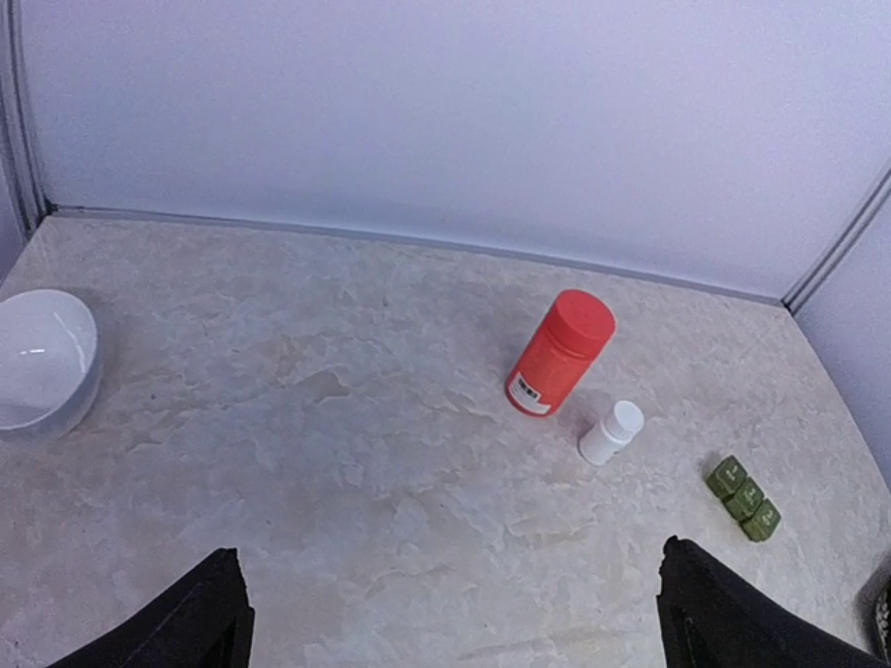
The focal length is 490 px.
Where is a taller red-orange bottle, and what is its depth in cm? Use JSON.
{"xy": [577, 327], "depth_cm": 34.6}
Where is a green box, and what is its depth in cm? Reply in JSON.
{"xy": [728, 476], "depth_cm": 40.1}
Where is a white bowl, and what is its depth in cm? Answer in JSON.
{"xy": [50, 361], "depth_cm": 29.0}
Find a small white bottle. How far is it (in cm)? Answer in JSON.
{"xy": [620, 425], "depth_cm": 36.4}
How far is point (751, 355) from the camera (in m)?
0.593
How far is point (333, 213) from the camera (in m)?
0.531
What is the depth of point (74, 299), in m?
0.283
